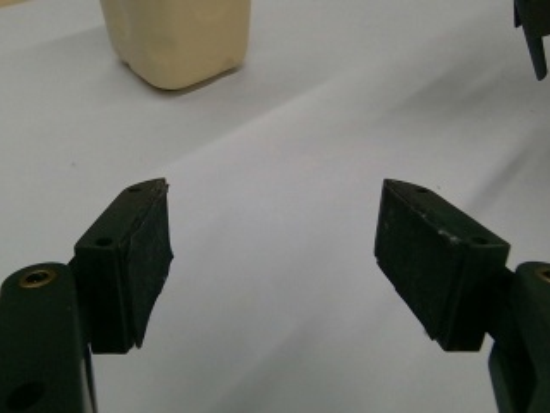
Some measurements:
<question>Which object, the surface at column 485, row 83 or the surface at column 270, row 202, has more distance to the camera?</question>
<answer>the surface at column 485, row 83</answer>
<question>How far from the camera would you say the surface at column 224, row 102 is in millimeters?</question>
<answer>roughly 252mm</answer>
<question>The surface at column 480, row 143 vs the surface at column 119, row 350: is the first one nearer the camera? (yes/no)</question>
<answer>no</answer>
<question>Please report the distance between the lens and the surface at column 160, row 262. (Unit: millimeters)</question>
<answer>roughly 94mm</answer>
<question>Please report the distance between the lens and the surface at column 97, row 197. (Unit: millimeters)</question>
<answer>roughly 189mm</answer>
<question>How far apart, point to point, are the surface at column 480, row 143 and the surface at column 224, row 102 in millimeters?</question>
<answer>roughly 170mm</answer>
